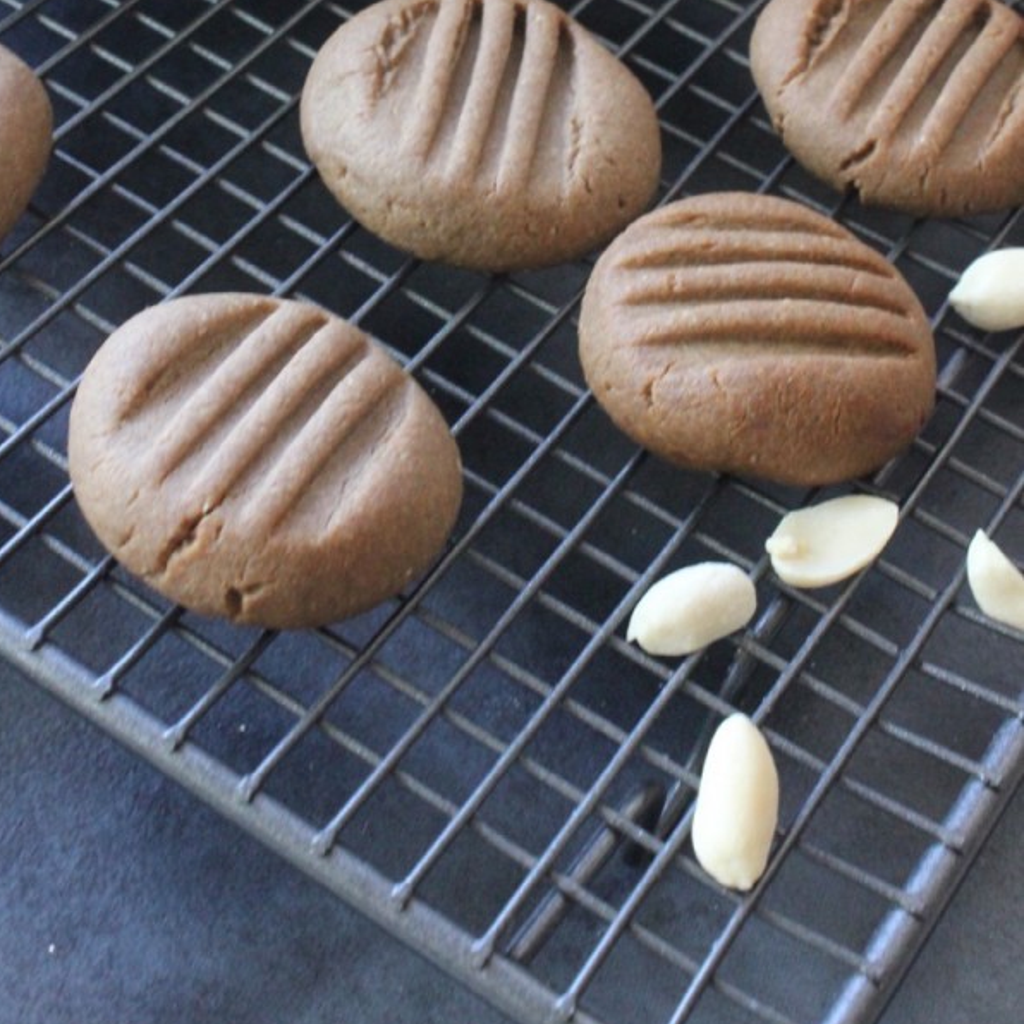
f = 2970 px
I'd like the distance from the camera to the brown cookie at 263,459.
About 36.3 cm.
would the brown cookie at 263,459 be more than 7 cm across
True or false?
False.
